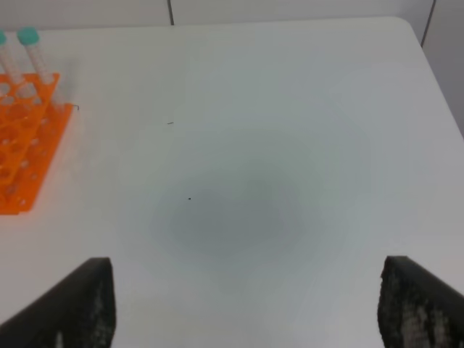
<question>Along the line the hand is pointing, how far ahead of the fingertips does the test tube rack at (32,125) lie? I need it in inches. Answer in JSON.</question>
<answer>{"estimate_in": 14.5}</answer>
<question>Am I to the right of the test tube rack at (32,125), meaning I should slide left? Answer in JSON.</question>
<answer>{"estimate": true}</answer>
